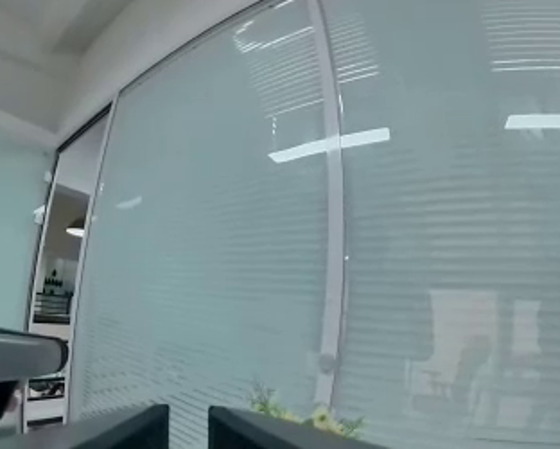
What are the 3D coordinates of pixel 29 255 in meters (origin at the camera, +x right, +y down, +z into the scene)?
(-1.797, 0.166, 1.410)

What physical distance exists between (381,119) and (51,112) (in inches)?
101.33

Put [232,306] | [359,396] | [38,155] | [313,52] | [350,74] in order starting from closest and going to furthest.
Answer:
[359,396] < [232,306] < [350,74] < [313,52] < [38,155]

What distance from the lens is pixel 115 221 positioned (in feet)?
3.19

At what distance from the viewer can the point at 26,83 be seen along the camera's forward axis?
1588 mm

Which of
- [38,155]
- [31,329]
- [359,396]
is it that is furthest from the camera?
[38,155]

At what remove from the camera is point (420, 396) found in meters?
0.44

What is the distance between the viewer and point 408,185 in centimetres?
57.8

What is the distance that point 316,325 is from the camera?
54.9 centimetres

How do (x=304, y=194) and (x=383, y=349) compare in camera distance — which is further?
(x=304, y=194)

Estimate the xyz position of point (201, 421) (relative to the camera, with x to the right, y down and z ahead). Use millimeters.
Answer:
(-170, 499, 557)

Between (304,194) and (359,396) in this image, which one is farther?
(304,194)

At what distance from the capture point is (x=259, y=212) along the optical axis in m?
0.70

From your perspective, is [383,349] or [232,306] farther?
[232,306]

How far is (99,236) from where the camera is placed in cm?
100.0

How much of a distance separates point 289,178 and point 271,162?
0.255 ft

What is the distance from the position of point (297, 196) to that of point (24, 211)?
2.05 metres

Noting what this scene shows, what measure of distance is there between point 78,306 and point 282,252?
38.22 inches

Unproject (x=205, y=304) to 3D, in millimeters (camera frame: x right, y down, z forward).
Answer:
(-189, 209, 671)

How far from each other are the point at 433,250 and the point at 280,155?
420mm

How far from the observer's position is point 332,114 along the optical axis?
70.4 cm

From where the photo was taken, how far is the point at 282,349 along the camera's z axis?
21.98 inches

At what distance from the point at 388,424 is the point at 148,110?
139.1cm
